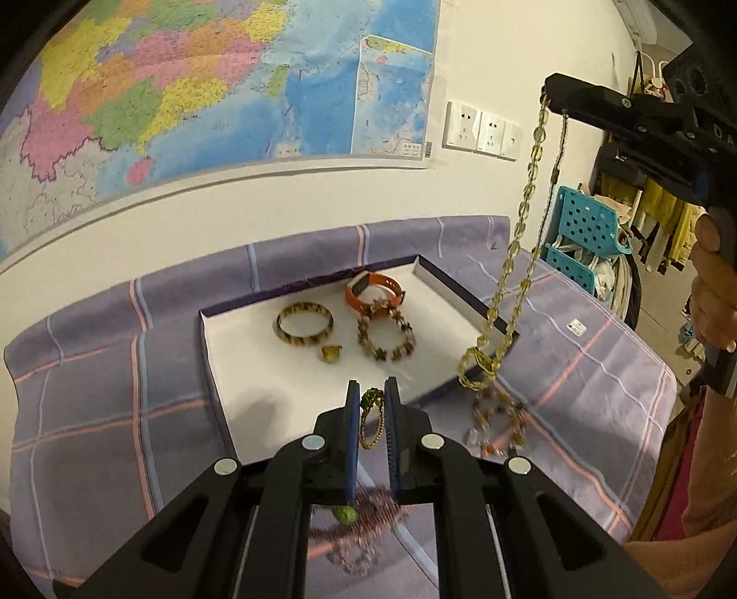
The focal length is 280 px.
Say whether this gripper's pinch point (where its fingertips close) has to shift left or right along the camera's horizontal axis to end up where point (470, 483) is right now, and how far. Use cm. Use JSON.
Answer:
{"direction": "right", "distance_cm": 2.6}

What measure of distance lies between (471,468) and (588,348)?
0.387 m

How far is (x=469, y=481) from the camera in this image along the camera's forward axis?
0.200 ft

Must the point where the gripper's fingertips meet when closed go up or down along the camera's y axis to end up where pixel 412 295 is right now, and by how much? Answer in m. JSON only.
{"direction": "up", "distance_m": 0.065}

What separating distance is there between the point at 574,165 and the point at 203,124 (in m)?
1.049

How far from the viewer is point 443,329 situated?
32.3 centimetres

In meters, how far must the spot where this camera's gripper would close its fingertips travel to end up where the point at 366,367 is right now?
0.139

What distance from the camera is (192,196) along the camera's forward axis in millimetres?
273

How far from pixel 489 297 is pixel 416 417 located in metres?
0.340

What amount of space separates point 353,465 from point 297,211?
1.188 ft

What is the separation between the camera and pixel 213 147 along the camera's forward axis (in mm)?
249

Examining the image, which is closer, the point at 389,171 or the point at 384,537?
the point at 384,537

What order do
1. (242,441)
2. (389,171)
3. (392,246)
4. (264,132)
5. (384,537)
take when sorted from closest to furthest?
(384,537) → (242,441) → (264,132) → (389,171) → (392,246)

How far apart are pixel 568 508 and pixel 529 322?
35.5 cm

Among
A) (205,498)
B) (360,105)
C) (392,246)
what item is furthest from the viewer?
(392,246)

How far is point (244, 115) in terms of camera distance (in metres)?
0.244

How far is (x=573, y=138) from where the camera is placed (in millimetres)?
594

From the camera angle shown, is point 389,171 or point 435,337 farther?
point 389,171

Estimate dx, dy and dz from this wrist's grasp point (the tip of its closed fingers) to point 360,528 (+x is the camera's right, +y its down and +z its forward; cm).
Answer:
(-0.6, 10.7, 2.1)

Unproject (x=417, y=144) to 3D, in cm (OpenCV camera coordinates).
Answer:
(7.7, -28.1, 39.0)

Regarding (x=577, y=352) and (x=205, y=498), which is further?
(x=577, y=352)

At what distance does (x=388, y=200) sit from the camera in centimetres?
43.4

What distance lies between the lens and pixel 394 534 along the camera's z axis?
0.155m

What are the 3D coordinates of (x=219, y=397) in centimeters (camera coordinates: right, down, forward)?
(-13.5, 7.2, 22.2)

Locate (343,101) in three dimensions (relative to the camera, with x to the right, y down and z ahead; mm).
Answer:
(-34, -286, 291)

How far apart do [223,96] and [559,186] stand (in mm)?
946

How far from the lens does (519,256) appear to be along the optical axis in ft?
1.692
